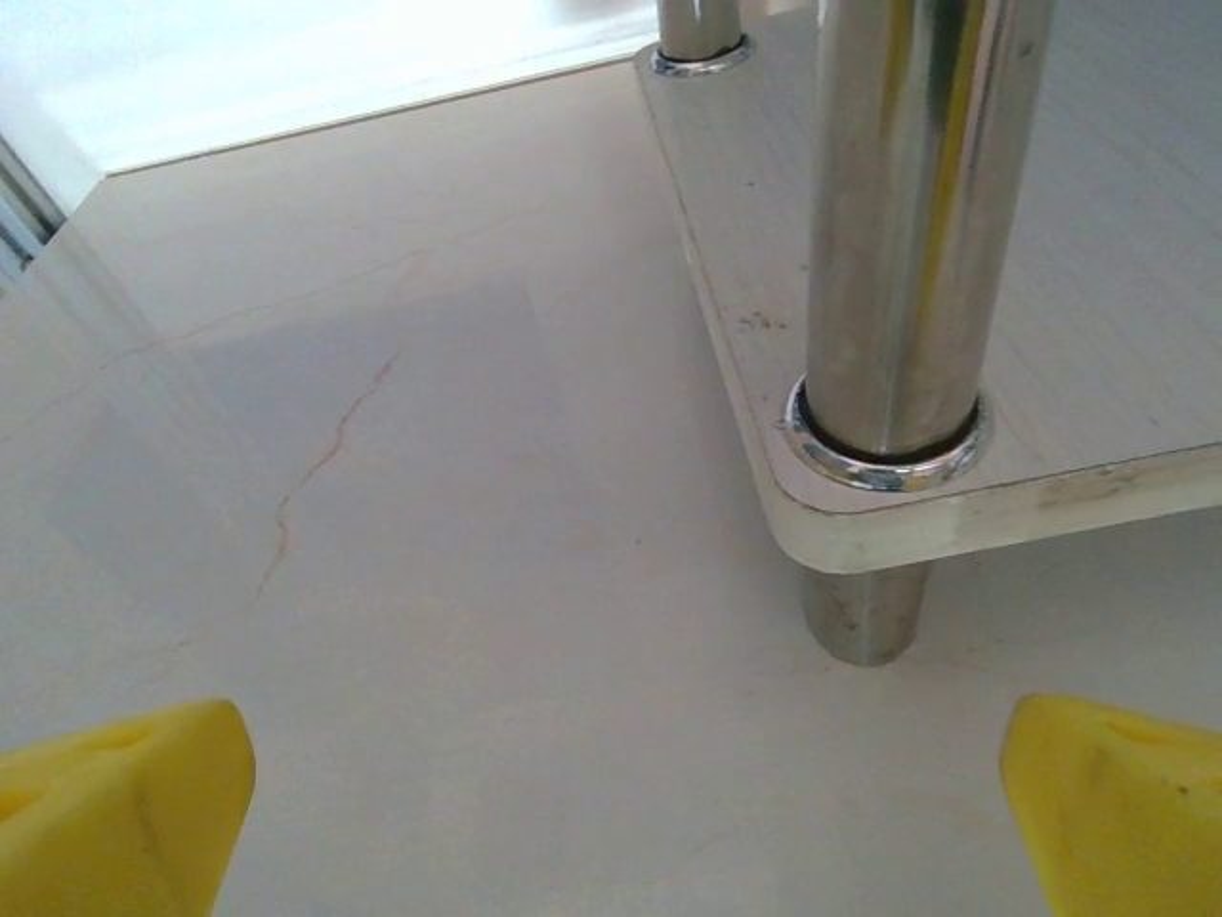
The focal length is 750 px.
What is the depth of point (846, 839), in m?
0.14
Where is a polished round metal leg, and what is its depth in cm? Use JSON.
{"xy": [863, 616], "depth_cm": 14.7}
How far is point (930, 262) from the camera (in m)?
0.09
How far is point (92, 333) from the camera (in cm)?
31.1
